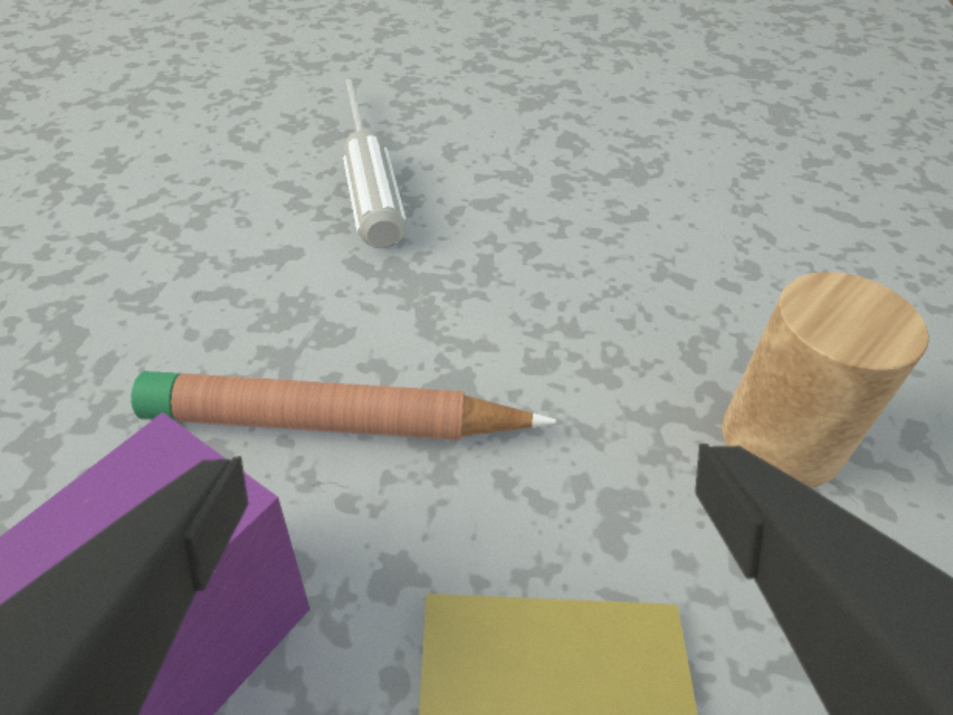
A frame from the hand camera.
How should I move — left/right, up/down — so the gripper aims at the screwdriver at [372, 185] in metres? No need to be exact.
left: 0.04, up: 0.02

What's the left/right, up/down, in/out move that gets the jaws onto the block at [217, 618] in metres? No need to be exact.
left: 0.06, down: 0.06, forward: 0.03

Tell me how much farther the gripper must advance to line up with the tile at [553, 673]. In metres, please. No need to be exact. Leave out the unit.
0.05

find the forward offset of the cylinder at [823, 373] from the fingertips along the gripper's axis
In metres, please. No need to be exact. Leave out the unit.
0.09

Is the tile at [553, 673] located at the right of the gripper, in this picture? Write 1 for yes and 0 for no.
1

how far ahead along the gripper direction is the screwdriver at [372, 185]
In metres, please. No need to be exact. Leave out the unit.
0.23

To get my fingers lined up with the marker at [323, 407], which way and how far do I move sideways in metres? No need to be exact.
left: 0.05

